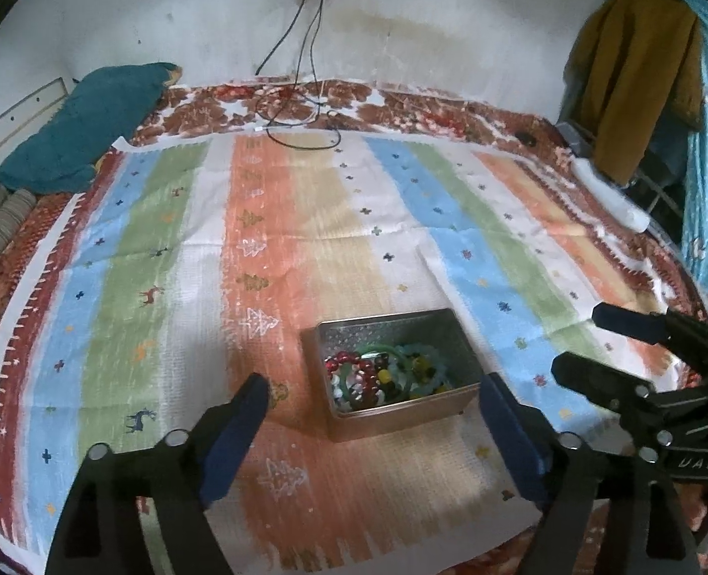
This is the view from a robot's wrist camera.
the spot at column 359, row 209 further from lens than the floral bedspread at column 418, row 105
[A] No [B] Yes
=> [A]
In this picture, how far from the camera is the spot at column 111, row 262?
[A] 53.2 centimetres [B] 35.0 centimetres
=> [B]
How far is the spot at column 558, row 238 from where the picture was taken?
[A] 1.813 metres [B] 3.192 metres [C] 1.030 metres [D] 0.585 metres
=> [D]
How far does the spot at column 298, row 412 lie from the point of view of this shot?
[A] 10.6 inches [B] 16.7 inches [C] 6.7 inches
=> [A]
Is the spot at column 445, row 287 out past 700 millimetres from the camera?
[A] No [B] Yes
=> [A]
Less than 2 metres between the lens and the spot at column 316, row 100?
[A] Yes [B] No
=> [A]
